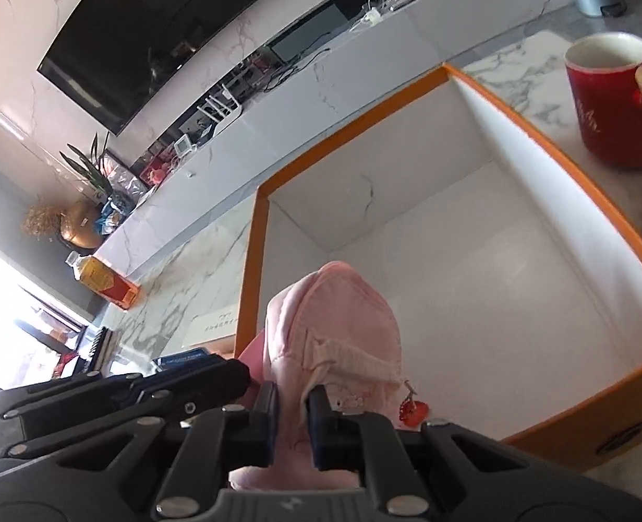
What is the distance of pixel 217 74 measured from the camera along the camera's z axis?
1.88 metres

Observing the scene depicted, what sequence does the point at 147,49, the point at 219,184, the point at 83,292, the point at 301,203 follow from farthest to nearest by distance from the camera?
the point at 83,292 > the point at 219,184 > the point at 147,49 > the point at 301,203

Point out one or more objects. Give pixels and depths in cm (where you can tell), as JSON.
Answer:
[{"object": "pink fabric pouch", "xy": [331, 324], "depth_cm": 14.9}, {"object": "orange drink bottle", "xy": [108, 283], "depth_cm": 78.4}, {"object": "red heart charm", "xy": [413, 412]}]

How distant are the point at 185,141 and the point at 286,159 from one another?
26.89 inches

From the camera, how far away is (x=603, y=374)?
0.622 ft

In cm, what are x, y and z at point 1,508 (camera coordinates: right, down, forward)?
(-5.2, 3.9, 3.7)

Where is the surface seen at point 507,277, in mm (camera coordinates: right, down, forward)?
(146, 10, 281)

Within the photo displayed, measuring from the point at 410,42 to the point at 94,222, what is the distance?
2.27 meters

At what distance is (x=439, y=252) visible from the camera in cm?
34.1

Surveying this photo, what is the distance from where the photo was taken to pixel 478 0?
4.325 ft

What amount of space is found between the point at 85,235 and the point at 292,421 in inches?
109.92

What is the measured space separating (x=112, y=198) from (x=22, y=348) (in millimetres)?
1470

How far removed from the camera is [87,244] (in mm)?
2424

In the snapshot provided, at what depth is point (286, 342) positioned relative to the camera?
0.14 meters

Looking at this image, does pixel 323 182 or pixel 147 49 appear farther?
pixel 147 49

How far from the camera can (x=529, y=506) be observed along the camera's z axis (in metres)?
0.05

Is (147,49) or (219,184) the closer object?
(147,49)

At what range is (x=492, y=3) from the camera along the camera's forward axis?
131.5 cm
